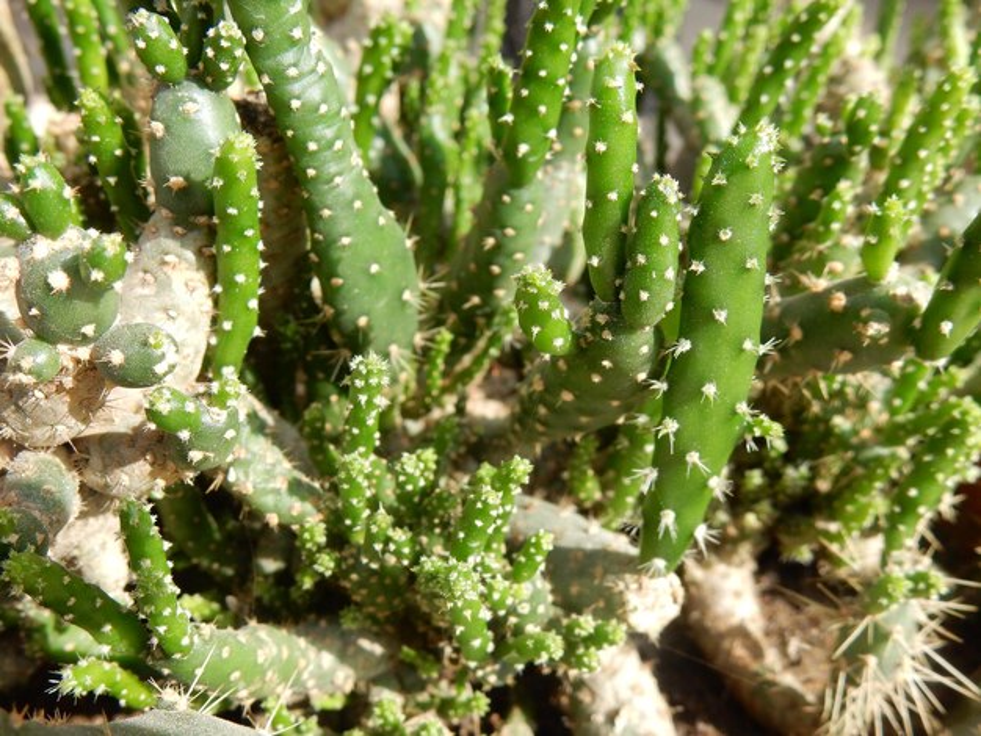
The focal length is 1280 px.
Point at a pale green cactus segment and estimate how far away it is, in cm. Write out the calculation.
Location: (713, 348)
Opposite edges: (666, 570), (757, 126)
Apparent size = √((757 - 666)² + (570 - 126)²) = 453 px
Physical size ≈ 8.5 cm
Distance from the camera = focal length × physical size / apparent size = 1280 × 8.5 / 453 = 24.0 cm
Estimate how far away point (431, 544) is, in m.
0.263
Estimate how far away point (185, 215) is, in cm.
24.8
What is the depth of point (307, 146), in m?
0.251
